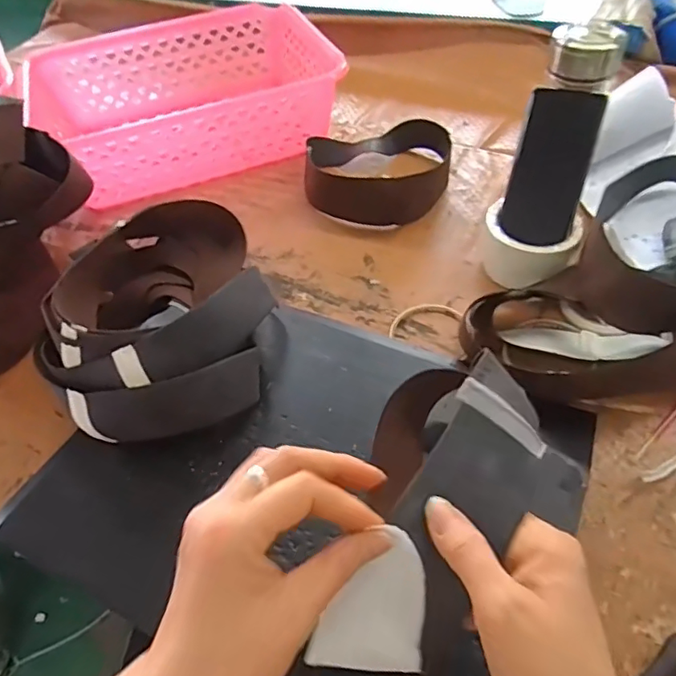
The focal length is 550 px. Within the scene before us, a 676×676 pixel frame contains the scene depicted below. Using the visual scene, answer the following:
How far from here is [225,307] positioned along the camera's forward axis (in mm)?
475

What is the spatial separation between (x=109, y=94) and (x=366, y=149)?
441 millimetres

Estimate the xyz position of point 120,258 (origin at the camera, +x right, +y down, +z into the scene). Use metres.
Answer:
(-0.237, -0.086, 0.602)

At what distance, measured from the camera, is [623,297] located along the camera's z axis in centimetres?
49.9

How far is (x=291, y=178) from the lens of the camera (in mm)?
773

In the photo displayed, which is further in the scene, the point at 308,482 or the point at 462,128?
the point at 462,128

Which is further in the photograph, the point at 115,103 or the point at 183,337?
the point at 115,103

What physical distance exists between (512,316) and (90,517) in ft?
1.452

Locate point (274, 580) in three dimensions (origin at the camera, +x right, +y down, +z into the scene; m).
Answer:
(-0.028, 0.107, 0.245)

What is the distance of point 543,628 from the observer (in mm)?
229

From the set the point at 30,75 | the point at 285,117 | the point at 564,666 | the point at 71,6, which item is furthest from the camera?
the point at 71,6

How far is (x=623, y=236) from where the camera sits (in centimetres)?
59.5

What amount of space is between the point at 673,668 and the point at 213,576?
297mm

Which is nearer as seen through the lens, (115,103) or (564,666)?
(564,666)

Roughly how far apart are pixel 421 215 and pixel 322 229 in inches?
4.91

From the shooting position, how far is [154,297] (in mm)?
555

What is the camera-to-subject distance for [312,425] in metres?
0.480

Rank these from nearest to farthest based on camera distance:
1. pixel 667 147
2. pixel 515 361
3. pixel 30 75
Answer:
1. pixel 515 361
2. pixel 667 147
3. pixel 30 75

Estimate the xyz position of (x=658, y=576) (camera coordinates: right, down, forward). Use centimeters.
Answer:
(23.0, 17.1, 39.6)

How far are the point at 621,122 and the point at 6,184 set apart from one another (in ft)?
2.284

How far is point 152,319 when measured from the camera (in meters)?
0.503

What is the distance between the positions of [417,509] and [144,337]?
0.851 feet

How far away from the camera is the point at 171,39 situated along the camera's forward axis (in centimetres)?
87.6
